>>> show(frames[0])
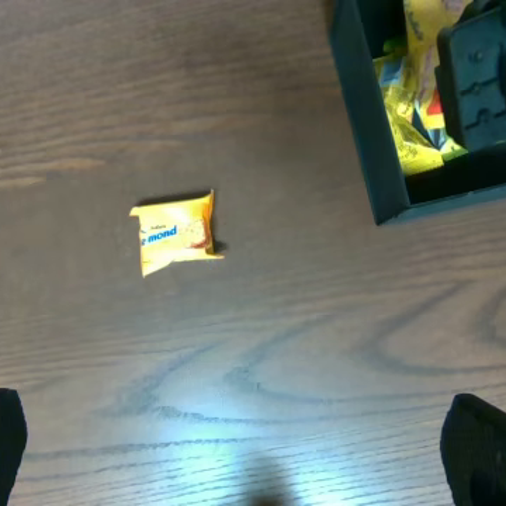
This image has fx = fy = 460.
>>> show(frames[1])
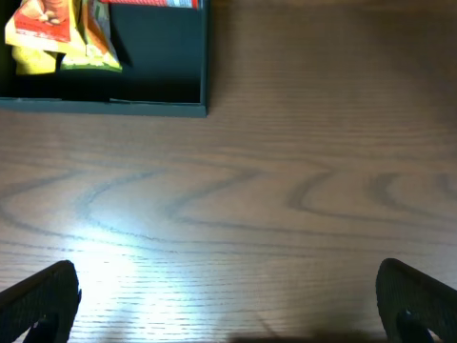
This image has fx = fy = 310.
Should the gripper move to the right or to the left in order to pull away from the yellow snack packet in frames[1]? right
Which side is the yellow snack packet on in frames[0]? left
